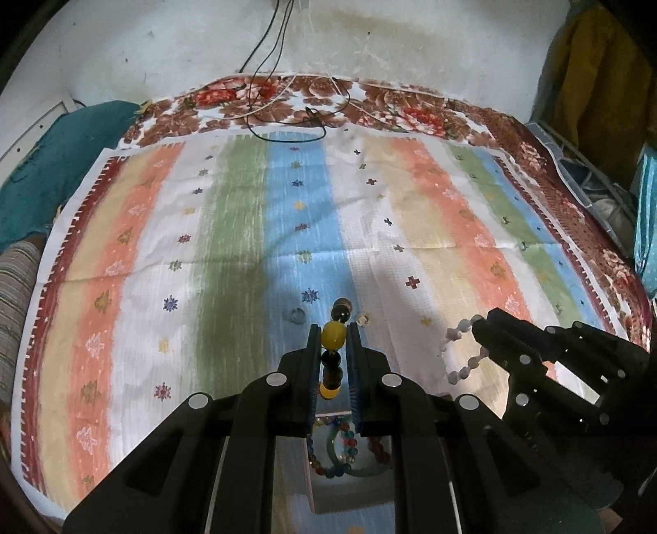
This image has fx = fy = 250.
### Of point column 320, row 339 and the striped cloth seen at column 230, row 229, which one is farther from the camera? Tell me briefly.
The striped cloth seen at column 230, row 229 is further.

### Tell me if point column 490, row 307 is farther away than point column 262, row 207.
No.

### At what distance from the camera does point column 476, row 295 appear? Report lengths in centimetres. Tell me briefly.
Roughly 34.6 centimeters.

### Work out how far the striped cloth seen at column 230, row 229 is from point column 490, row 307. Report lengths in centimetres. Tell me briefly.
Around 42.3 centimeters.

